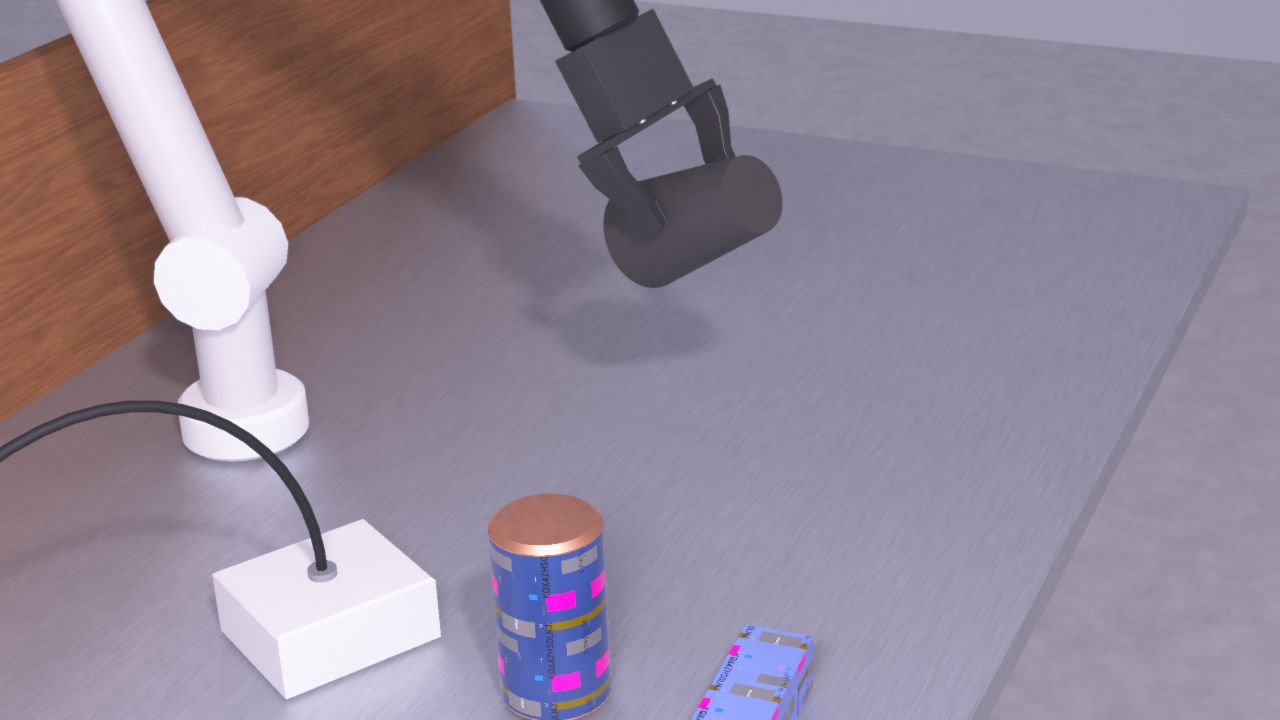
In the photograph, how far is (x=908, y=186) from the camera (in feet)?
6.235

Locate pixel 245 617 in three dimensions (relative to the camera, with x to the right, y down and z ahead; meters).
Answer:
(-0.241, 0.157, 1.199)

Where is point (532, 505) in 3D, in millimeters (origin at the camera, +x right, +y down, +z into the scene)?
(-62, 84, 1138)

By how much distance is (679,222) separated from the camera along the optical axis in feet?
4.297

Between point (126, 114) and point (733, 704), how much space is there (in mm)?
605

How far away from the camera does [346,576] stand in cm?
121.9

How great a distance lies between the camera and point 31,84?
1494 millimetres

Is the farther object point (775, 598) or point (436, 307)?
point (436, 307)

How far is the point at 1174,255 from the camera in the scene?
1729 millimetres

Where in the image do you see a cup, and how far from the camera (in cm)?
(695,219), 130.0 cm

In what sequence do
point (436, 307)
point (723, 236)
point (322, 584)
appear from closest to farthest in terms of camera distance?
1. point (322, 584)
2. point (723, 236)
3. point (436, 307)

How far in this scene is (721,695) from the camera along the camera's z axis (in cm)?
110.9

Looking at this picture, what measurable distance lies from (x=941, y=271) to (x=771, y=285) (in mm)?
151

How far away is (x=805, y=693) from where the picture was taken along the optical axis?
115.8 cm

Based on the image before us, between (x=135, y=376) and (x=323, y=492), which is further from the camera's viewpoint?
(x=135, y=376)

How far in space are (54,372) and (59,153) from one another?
17.6 cm

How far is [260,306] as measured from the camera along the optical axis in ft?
4.707

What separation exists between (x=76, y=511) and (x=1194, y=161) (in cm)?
357.5
